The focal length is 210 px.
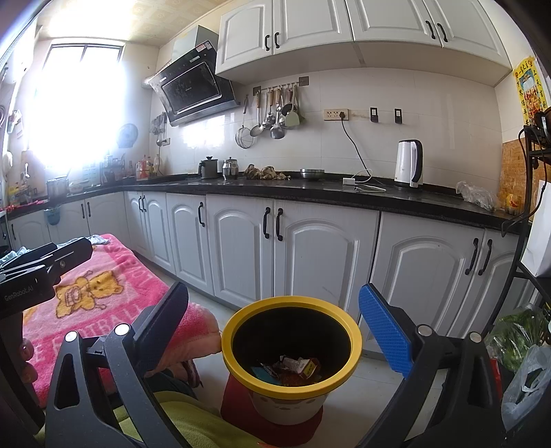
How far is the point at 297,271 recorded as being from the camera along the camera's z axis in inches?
32.75

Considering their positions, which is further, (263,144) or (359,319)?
(263,144)

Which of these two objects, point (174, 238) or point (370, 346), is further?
point (174, 238)

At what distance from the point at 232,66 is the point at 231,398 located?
5.286 feet

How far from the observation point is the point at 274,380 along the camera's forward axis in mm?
414

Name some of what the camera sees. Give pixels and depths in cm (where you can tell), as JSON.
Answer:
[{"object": "bin", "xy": [291, 345], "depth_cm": 50.6}, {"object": "black counter", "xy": [310, 193], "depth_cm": 70.9}, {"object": "sunlit window", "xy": [76, 103]}]

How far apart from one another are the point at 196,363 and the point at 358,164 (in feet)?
4.299

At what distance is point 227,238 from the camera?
3.250ft

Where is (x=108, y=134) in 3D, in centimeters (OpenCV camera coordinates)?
(-187.7, -105.4, 167.4)

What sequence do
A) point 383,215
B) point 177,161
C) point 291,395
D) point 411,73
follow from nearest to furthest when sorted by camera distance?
point 291,395 → point 383,215 → point 411,73 → point 177,161

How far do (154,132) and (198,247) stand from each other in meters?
1.861

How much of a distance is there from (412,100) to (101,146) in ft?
9.272

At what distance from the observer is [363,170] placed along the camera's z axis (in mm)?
1100

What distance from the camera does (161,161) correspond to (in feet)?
6.860

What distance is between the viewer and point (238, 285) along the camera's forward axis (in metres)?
1.037

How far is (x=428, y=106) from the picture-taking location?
2.610 ft

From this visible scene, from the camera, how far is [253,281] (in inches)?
38.38

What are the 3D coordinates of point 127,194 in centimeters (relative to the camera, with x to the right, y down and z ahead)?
(-131.7, -29.4, 156.7)
